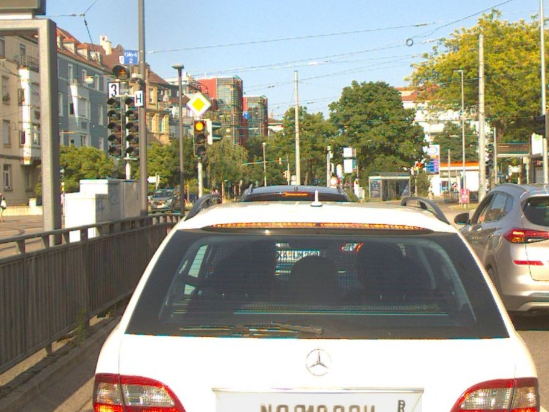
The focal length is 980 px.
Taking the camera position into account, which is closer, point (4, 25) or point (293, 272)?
point (293, 272)

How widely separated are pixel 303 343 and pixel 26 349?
4323 mm

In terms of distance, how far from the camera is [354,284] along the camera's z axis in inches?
133

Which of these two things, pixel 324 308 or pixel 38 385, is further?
pixel 38 385

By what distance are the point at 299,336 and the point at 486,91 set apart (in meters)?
67.6

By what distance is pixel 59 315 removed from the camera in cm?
816

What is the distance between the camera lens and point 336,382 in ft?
10.7

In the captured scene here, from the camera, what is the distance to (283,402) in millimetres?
3400

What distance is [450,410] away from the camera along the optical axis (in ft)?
10.7

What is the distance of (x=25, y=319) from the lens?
23.4 feet

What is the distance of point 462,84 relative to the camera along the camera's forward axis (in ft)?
208

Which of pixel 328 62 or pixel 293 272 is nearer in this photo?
pixel 293 272

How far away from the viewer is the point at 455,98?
67.6m

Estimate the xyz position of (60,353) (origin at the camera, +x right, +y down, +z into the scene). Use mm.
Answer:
(-1716, 1131, 7955)

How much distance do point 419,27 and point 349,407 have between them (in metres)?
27.3

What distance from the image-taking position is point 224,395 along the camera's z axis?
130 inches

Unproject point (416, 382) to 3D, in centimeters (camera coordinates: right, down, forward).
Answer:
(48, 57, 328)

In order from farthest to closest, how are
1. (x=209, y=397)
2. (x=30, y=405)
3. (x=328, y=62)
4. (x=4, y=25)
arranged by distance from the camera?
1. (x=328, y=62)
2. (x=4, y=25)
3. (x=30, y=405)
4. (x=209, y=397)

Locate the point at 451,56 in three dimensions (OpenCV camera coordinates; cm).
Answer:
(1230, -992, 6719)

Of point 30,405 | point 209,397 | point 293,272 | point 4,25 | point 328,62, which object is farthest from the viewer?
point 328,62

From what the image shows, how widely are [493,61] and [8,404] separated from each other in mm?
64203

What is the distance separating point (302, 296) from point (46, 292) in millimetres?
4677

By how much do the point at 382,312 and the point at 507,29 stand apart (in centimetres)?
6800
